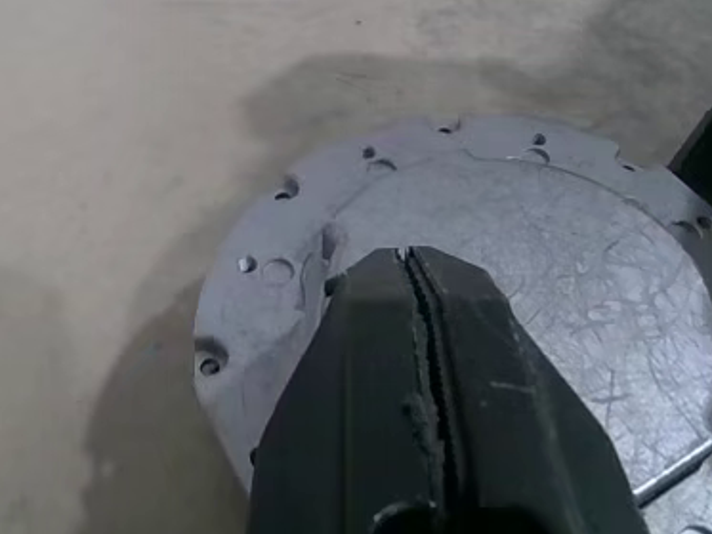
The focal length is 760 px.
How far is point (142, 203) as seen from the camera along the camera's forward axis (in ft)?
0.553

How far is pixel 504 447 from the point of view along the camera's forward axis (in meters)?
0.062

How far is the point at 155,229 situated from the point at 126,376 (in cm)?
3.6

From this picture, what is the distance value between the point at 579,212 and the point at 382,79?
0.091 metres

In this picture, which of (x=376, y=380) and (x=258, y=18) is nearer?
(x=376, y=380)

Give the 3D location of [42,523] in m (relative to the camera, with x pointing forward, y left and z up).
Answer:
(0.126, 0.052, -0.042)

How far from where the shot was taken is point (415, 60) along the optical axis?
208 mm

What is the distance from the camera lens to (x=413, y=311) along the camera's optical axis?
0.258 ft

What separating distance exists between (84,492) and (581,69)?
0.549ft

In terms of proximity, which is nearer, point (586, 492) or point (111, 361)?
point (586, 492)

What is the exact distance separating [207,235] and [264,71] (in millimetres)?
59

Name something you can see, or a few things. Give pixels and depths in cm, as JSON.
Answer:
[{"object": "grey lid", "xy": [565, 262], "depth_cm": 12.0}]

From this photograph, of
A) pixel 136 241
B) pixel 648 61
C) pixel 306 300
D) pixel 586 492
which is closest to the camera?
pixel 586 492

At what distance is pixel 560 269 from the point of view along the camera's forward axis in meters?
0.119

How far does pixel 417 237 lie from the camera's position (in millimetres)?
123

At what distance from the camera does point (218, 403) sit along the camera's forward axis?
11.0 cm

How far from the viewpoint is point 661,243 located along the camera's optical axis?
0.405ft

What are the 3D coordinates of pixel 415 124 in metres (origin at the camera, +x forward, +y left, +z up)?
(0.144, -0.011, 0.027)
